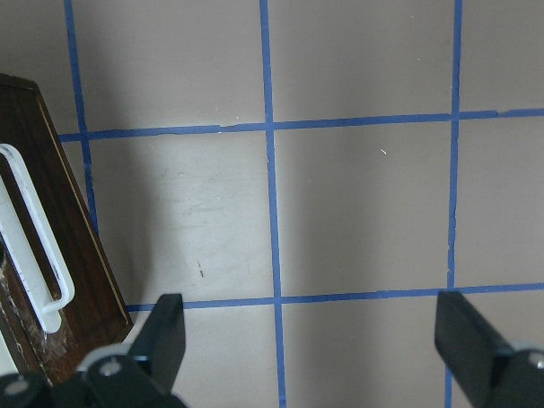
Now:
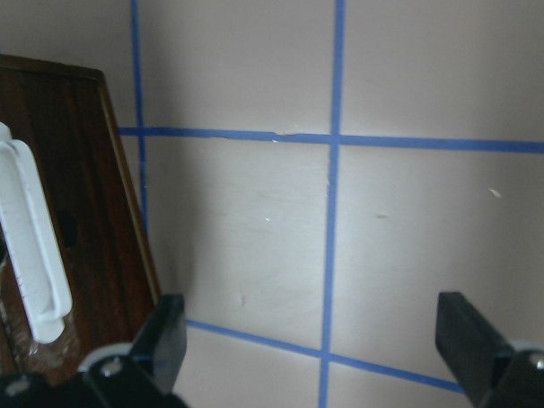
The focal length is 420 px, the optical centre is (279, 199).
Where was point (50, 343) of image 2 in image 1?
[55, 333]
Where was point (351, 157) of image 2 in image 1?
[284, 139]
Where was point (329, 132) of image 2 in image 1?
[264, 121]
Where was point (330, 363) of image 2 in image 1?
[283, 305]
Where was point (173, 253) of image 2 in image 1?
[128, 245]
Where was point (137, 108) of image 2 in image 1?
[78, 114]
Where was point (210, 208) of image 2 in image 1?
[163, 197]
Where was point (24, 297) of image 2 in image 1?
[28, 291]
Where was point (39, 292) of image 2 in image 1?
[42, 285]
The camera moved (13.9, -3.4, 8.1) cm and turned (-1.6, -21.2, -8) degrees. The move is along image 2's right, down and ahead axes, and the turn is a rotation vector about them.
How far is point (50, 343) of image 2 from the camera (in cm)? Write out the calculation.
In image 1: (55, 333)
Lens distortion: small
With the camera's turn undone = (55, 333) rotated by (1.6, 21.2, 8) degrees = (216, 287)
Shift in x = 216 - 50 = 166 px
Pixels from centre = 216 - 279 = -63 px
Depth = (focal length * move right - pixels from centre * move ahead) / shift = (420 * 13.9 - (-63) * 8.1) / 166 = (5838 - (-510.3)) / 166 = 6348.3 / 166 = 38.2 cm
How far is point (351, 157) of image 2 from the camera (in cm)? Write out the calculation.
In image 1: (284, 139)
Lens distortion: small
With the camera's turn undone = (284, 139) rotated by (1.6, 21.2, 8) degrees = (458, 134)
Shift in x = 458 - 351 = 107 px
Pixels from centre = 458 - 279 = 179 px
Depth = (focal length * move right - pixels from centre * move ahead) / shift = (420 * 13.9 - 179 * 8.1) / 107 = (5838 - 1449.9) / 107 = 4388.1 / 107 = 41.0 cm
